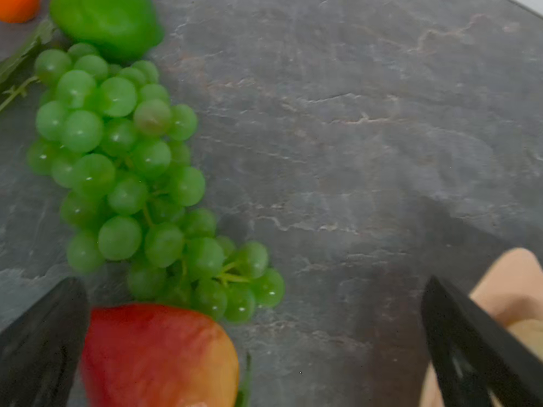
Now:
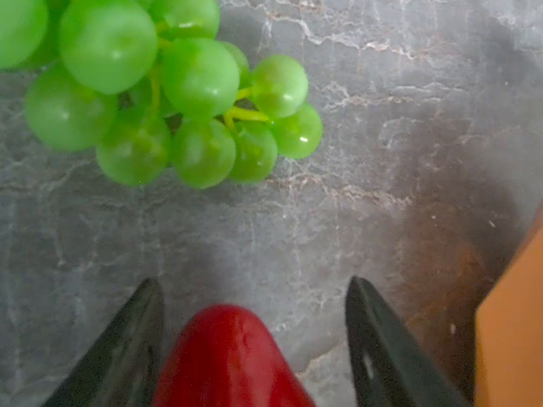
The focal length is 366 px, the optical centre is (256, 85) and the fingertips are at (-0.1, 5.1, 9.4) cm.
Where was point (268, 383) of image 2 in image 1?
out of view
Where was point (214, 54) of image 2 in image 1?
[210, 244]
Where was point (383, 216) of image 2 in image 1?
[348, 357]
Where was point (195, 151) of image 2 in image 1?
[204, 300]
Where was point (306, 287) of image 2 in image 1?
out of view
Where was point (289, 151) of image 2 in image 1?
[263, 302]
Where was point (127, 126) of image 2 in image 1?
[171, 286]
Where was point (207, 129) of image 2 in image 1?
[210, 287]
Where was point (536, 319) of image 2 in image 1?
out of view
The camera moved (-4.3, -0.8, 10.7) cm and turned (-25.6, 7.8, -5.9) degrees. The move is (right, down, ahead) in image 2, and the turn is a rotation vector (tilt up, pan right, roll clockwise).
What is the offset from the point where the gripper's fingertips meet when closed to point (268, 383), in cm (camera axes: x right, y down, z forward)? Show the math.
Same point in image 1: out of view, so can't triangulate
Depth by eye: about 8.7 cm
Right of the camera: about 0.3 cm
Down from the camera: about 6.6 cm
Offset = (right, down, depth) - fingertips = (0.3, 6.6, 8.7) - (-0.1, 5.1, 9.4) = (0.4, 1.5, -0.7) cm
If I closed now, would that point be between the fingertips? maybe
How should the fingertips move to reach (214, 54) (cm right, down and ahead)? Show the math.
Same point in image 1: (210, 244)
Lens distortion: small
Corrected for the turn = (210, 244) rotated by (25.6, -7.8, 5.9) degrees = (156, 66)
Parallax in x = 156 - 214 = -58 px
Pixels from centre = 156 - 256 = -100 px
Depth = (focal length * move right - pixels from centre * move ahead) / parallax = (366 * (-4.3) - (-100) * 10.7) / (-58) = (-1573.8 - (-1070)) / (-58) = -503.8 / (-58) = 8.7 cm
Right of the camera = (x - centre x) * depth / focal length = (214 - 256) * 8.7 / 366 = -1.0 cm
Down from the camera = (y - centre y) * depth / focal length = (54 - 85) * 8.7 / 366 = -0.7 cm
Offset = (right, down, depth) - fingertips = (-1.0, -0.7, 8.7) - (-0.1, 5.1, 9.4) = (-0.9, -5.8, -0.7) cm
If I closed now, would that point be between the fingertips? no
